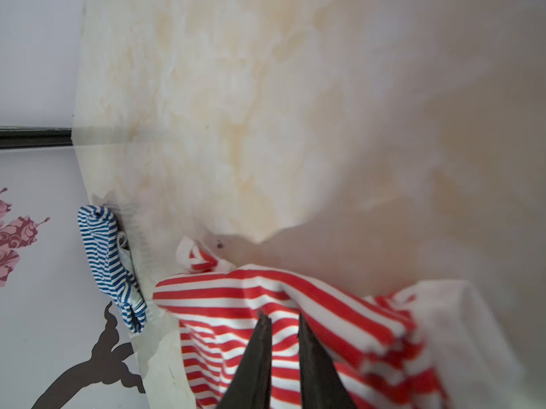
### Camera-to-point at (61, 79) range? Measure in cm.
42.6 cm

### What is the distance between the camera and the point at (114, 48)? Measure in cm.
23.5 cm

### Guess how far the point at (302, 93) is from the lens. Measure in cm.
9.3 cm

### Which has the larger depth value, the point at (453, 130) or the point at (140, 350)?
the point at (140, 350)

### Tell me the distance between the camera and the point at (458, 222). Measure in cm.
6.5 cm

